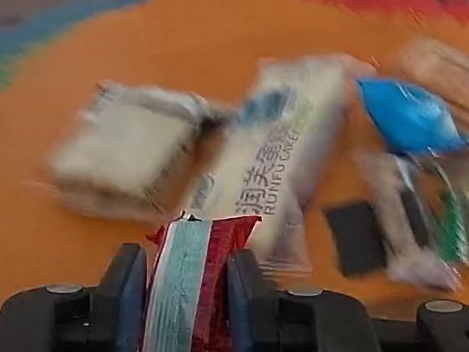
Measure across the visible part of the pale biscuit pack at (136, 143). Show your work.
Physical size ≈ 6.7 cm
Endpoints: (89, 215), (172, 90)
Size in the image = sqrt((172 - 89)^2 + (215 - 90)^2) = 150 px
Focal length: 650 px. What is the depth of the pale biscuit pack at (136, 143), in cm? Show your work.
Distance from the camera = focal length * physical size / size in the image = 650 * 6.7 / 150 = 29.0 cm
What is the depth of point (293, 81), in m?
0.293
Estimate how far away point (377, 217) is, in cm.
23.6
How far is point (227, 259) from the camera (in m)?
0.127
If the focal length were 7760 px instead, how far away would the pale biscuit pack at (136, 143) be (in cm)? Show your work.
Distance from the camera = focal length * physical size / size in the image = 7760 * 6.7 / 150 = 346.6 cm
